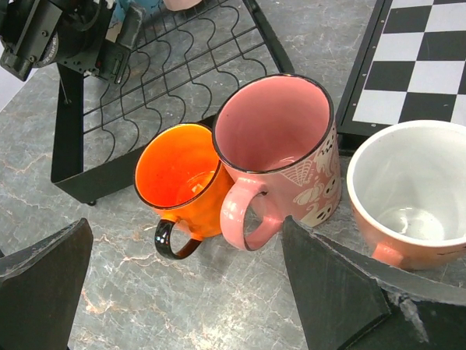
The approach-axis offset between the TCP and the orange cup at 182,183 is 15 cm.
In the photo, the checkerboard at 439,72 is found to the right of the gripper.
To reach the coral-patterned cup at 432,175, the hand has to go right.
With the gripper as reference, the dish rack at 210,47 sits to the right.
